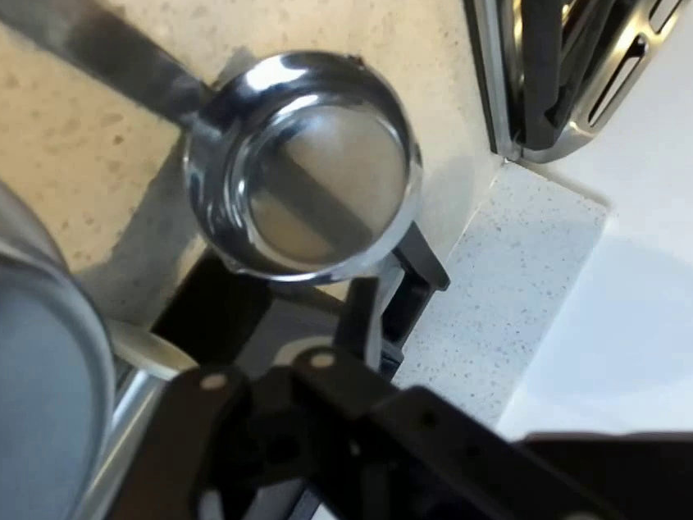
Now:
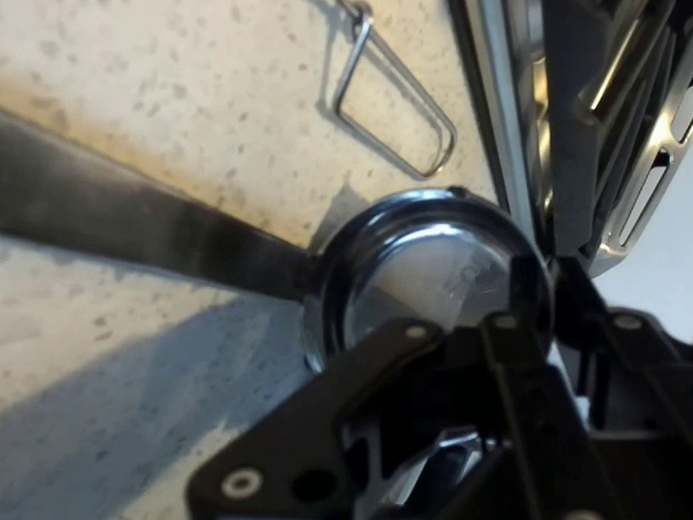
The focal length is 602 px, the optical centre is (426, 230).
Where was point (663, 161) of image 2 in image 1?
[638, 51]
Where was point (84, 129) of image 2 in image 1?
out of view
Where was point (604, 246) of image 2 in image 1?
[573, 124]
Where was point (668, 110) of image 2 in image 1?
out of view
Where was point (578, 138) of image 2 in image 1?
out of view
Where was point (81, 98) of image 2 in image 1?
out of view
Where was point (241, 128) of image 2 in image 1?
out of view
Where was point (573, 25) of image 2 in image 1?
out of view
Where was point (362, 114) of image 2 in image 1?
out of view
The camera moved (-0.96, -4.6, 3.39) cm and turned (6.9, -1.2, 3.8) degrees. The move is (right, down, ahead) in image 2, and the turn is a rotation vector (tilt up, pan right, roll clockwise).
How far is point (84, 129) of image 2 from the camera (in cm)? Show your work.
Match in image 1: out of view, so can't triangulate
Depth ≈ 9.3 cm
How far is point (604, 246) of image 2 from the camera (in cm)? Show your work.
Match in image 1: (573, 124)
Lens distortion: small
Corrected for the turn = (573, 124) rotated by (-6.9, 1.2, -3.8) degrees = (579, 187)
Shift in y = 187 - 246 = -59 px
Pixels from centre = 187 - 230 = -43 px
Depth = (focal length * move down - pixels from centre * move ahead) / shift = (602 * (-4.6) - (-43) * 3.39) / (-59) = (-2769.2 - (-145.77)) / (-59) = -2623.43 / (-59) = 44.5 cm
